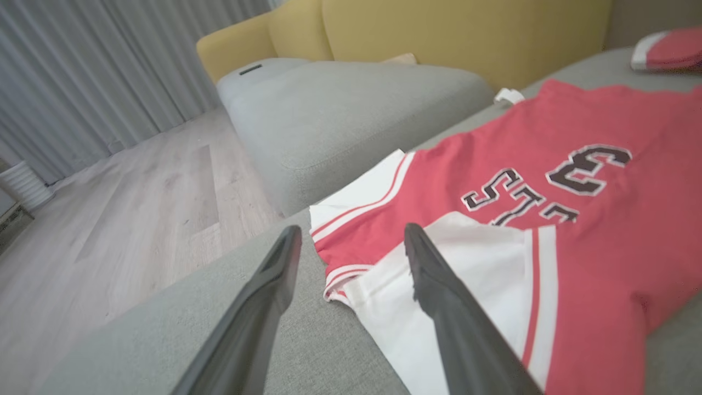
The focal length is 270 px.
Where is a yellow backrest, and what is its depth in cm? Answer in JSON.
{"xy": [510, 40], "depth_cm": 58.7}
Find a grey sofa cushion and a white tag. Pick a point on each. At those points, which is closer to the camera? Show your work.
Grey sofa cushion: pixel (132, 358), depth: about 23.0 cm
White tag: pixel (510, 95), depth: about 37.9 cm
Comparison: 23.0 < 37.9
Answer: grey sofa cushion
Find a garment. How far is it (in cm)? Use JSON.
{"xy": [578, 283], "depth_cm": 14.5}
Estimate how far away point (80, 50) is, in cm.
242.3
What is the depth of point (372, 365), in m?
0.163
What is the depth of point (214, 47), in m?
2.228
